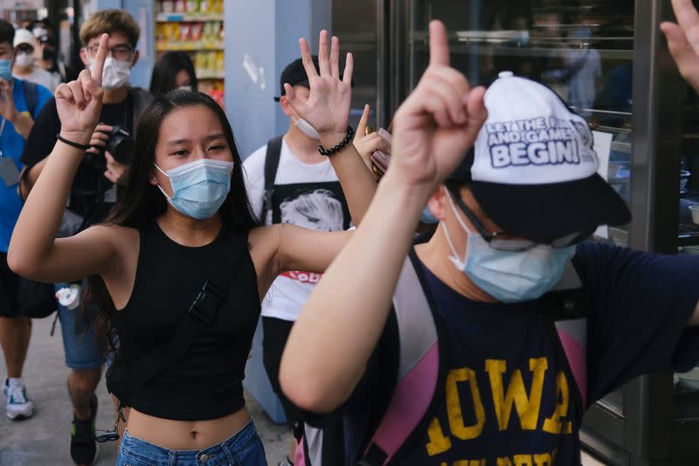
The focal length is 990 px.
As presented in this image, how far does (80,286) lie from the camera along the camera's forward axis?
4539 mm

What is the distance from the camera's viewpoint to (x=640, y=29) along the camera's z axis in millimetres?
3697

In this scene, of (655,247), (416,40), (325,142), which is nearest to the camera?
(325,142)

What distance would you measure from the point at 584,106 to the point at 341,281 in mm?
3250

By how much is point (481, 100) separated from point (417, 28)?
422cm

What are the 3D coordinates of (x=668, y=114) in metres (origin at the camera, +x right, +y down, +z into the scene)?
(1.18, -0.44, 3.66)

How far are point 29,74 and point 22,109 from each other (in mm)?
3664

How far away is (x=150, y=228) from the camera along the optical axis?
2.88 m

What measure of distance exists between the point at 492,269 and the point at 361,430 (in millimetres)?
357

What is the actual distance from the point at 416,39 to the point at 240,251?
10.1 feet

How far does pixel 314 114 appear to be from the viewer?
2.39m

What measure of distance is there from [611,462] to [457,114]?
3.19 m

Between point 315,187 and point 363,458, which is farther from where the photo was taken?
point 315,187

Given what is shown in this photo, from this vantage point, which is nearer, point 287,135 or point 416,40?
point 287,135

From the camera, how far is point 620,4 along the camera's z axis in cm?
403

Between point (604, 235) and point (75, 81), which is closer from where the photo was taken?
point (75, 81)

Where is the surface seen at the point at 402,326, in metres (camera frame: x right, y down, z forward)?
(0.09, 0.16, 1.66)

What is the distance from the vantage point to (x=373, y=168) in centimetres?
280

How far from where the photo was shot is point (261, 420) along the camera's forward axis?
5723 millimetres

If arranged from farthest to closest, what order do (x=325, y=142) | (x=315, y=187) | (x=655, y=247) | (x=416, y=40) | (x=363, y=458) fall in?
1. (x=416, y=40)
2. (x=315, y=187)
3. (x=655, y=247)
4. (x=325, y=142)
5. (x=363, y=458)

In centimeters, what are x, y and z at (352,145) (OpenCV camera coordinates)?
(1, -21, 242)

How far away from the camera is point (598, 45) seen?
14.2 ft

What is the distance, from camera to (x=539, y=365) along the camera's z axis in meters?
1.76
